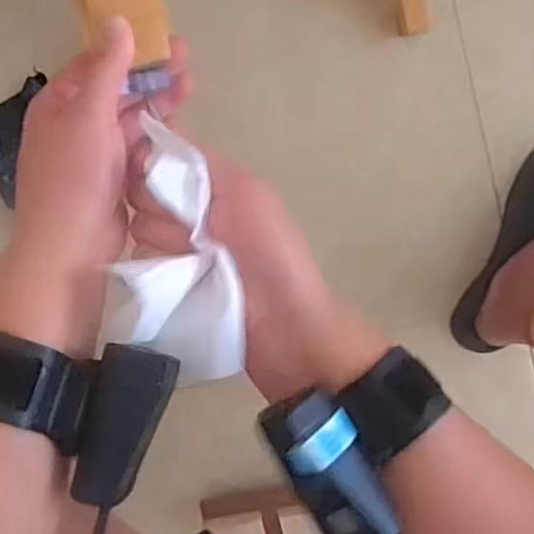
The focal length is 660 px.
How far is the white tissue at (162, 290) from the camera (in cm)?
31.9
